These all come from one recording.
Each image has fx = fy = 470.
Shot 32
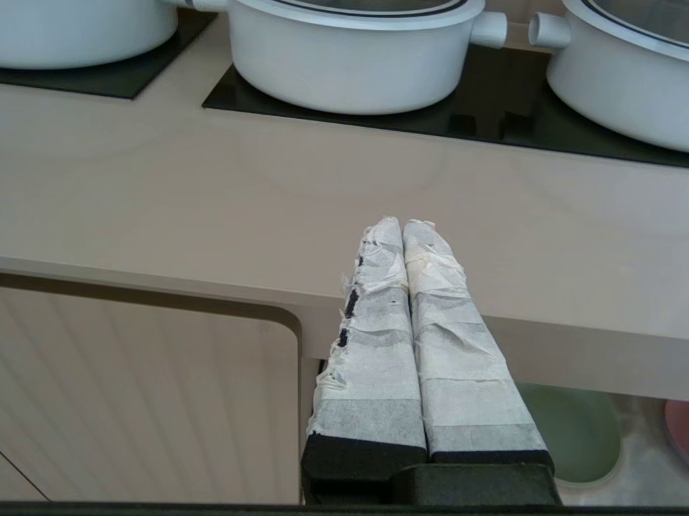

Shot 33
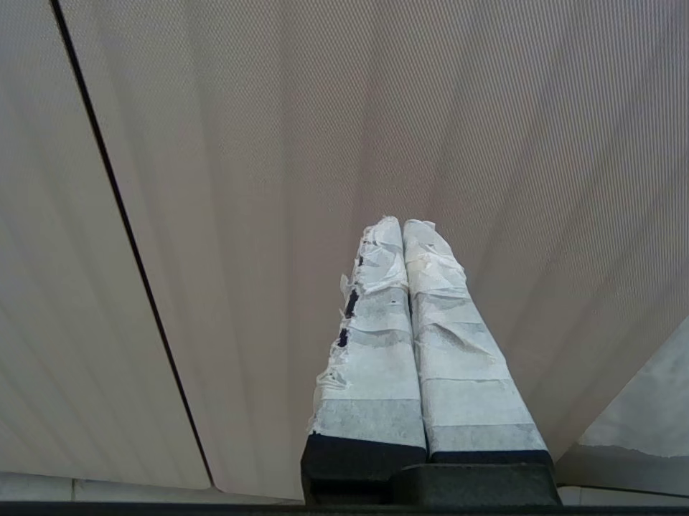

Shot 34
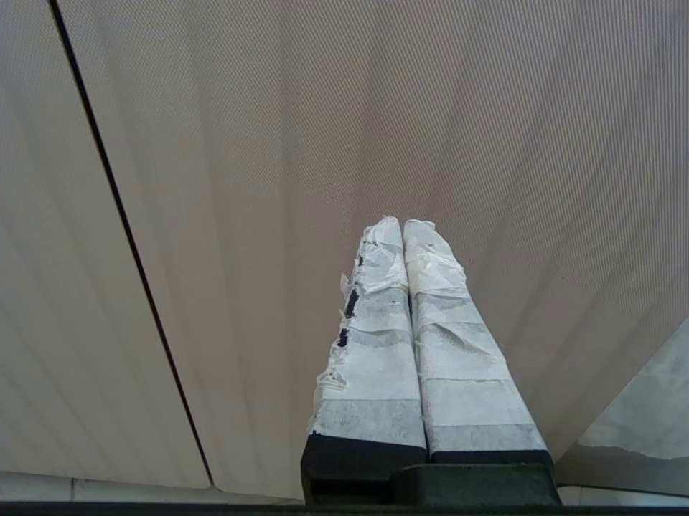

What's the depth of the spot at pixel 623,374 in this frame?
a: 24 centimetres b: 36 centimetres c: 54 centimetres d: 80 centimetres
b
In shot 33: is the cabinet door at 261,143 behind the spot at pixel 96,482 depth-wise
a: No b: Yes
a
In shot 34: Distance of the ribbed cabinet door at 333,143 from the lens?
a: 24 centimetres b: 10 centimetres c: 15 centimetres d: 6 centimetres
a
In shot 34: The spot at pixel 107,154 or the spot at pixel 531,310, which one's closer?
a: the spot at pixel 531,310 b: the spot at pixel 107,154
b
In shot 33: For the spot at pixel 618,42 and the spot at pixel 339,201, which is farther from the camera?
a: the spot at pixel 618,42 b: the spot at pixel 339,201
b
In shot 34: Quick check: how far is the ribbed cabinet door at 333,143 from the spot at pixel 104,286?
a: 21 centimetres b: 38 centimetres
a
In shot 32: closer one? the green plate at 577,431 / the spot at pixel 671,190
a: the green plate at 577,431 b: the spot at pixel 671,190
b
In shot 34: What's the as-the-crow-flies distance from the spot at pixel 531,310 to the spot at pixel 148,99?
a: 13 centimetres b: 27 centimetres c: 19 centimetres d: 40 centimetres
b
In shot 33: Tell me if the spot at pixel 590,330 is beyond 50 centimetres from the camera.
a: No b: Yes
a
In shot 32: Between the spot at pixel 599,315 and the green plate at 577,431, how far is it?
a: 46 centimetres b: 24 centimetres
a
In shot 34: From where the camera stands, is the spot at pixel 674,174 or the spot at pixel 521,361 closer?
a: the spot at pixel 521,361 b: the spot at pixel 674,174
b
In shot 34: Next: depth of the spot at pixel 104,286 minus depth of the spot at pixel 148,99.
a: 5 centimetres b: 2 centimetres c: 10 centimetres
c
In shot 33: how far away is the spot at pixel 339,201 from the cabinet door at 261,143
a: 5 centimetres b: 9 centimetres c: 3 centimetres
a
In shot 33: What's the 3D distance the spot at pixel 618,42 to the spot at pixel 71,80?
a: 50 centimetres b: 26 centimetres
b
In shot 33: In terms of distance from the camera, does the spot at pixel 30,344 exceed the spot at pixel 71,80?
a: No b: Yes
b
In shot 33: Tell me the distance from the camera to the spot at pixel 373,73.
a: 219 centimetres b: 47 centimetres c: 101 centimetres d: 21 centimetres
d
